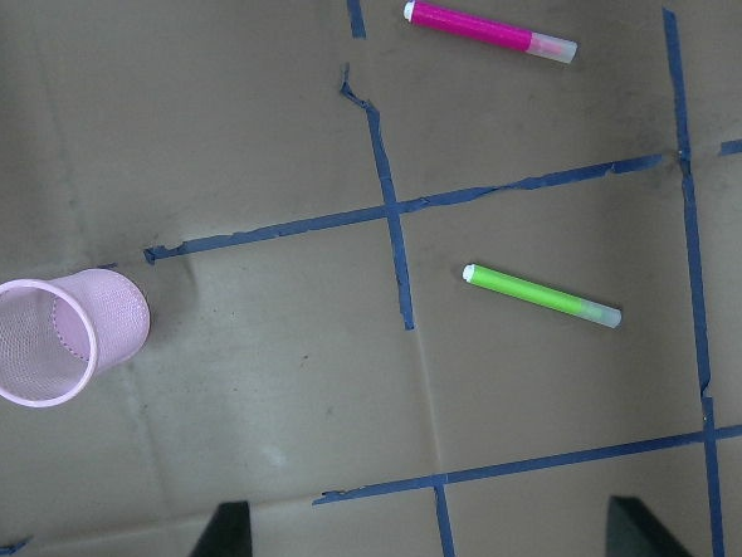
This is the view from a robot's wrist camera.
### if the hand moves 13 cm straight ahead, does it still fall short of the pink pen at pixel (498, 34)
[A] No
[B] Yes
B

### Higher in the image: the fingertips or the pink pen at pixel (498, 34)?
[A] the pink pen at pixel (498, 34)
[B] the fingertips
A

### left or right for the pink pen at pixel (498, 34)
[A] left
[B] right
B

